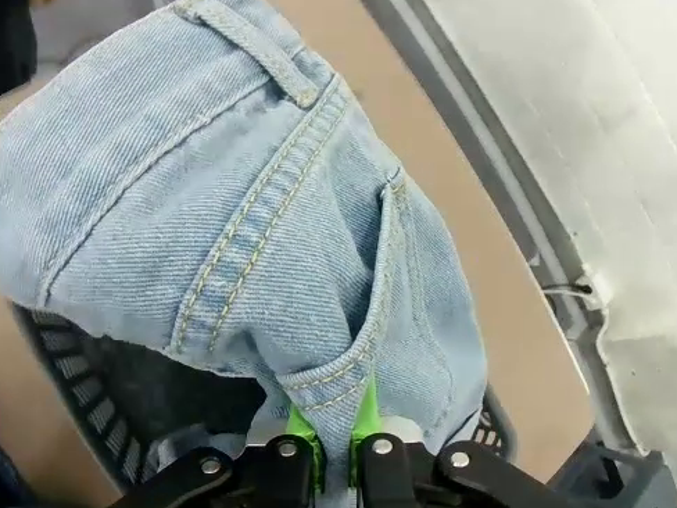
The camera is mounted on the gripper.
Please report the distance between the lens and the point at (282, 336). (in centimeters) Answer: About 11.1 centimeters.
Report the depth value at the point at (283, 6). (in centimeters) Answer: About 46.2 centimeters.
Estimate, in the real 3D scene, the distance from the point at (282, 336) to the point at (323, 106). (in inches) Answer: About 2.3 inches.
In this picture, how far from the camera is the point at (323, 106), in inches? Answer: About 4.8 inches.
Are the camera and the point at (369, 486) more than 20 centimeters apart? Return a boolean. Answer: False
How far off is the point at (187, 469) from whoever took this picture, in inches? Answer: About 3.7 inches.
